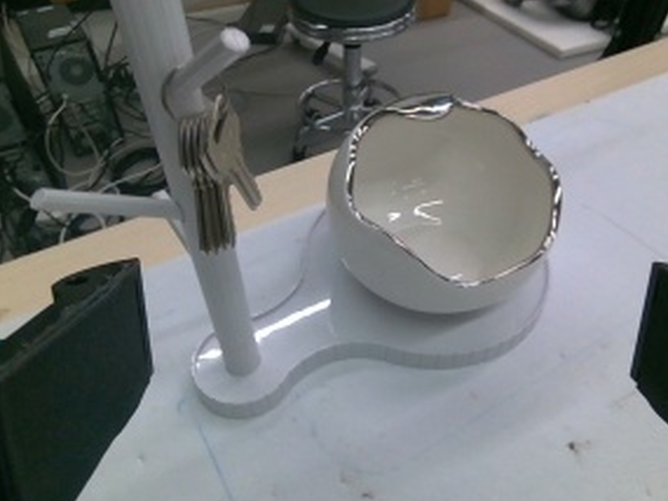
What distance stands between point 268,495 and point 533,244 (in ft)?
0.654

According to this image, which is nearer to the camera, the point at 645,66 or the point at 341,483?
the point at 341,483

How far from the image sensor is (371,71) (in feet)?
5.992

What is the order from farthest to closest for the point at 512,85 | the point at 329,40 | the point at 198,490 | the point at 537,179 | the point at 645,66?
the point at 512,85, the point at 329,40, the point at 645,66, the point at 537,179, the point at 198,490

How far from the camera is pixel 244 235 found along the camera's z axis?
0.388 metres

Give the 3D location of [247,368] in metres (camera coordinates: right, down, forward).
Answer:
(-0.049, 0.067, 0.286)

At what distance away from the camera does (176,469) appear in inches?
10.48

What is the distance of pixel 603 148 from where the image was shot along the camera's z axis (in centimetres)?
46.1

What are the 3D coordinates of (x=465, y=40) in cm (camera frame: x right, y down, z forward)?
(54.3, -86.8, 209.5)

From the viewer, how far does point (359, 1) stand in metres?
1.228

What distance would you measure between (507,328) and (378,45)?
1.966 meters

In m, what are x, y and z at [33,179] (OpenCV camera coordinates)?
(-0.823, -0.196, 1.399)

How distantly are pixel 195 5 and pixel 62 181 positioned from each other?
1.224 m

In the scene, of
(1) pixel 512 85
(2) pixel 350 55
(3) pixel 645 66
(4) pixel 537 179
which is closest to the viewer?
(4) pixel 537 179

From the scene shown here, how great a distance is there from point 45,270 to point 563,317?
380 mm

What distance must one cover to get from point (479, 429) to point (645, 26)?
52.46 inches

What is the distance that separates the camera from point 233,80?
1893mm

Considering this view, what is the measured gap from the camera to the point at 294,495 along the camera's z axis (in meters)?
0.257

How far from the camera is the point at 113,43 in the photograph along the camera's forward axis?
2136mm

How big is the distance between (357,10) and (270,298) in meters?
1.046

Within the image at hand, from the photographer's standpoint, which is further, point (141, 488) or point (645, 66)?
point (645, 66)

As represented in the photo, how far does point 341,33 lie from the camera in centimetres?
116.7

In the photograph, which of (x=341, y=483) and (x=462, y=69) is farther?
(x=462, y=69)
